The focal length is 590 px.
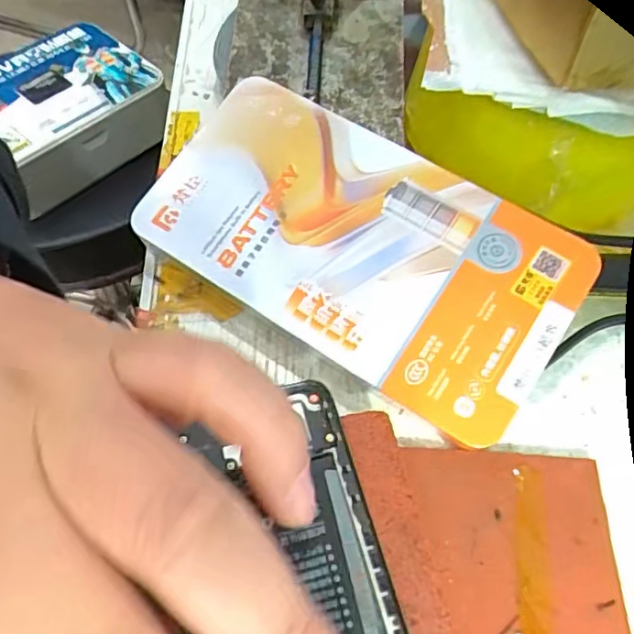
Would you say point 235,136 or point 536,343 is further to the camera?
point 235,136

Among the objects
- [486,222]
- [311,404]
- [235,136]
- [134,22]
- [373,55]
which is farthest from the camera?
[134,22]

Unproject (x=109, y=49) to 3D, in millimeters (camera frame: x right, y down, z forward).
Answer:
(-240, -309, 682)

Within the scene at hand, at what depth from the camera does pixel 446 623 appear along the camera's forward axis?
158 millimetres

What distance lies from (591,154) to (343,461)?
157 mm

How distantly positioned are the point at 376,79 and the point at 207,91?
3.60 inches

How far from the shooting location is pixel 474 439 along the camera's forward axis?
0.205 metres

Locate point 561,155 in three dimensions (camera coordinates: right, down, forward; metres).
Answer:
(0.093, -0.062, 0.225)

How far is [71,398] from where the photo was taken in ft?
0.389

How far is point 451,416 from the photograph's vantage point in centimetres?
20.7

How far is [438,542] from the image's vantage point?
0.195 meters

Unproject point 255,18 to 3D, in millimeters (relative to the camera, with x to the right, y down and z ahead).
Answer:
(-33, -161, 319)

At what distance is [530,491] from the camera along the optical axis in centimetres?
20.6

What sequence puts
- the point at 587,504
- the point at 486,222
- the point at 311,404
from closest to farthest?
the point at 311,404 → the point at 587,504 → the point at 486,222

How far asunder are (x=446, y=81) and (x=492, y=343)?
0.349 feet

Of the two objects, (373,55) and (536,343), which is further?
(373,55)

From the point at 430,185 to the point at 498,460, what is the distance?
0.108 meters

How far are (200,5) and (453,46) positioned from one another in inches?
7.44

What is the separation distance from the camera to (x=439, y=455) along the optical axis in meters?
0.211

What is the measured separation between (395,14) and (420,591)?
279mm

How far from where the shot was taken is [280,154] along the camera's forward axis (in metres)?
0.246

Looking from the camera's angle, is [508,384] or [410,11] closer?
[508,384]

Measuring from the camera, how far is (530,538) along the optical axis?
0.649 feet
